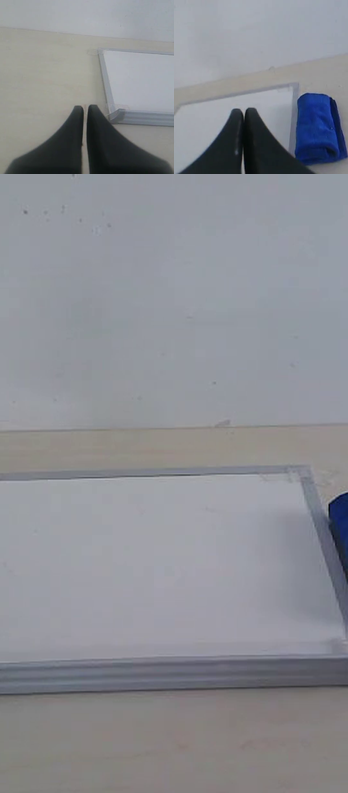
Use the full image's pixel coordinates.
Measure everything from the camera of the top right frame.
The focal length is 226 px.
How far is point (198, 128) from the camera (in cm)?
60.6
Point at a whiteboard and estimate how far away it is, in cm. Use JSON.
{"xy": [214, 120], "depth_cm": 61.1}
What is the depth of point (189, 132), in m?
0.605
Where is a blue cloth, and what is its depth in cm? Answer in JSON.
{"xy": [319, 129], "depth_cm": 40.6}
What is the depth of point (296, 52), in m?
0.660
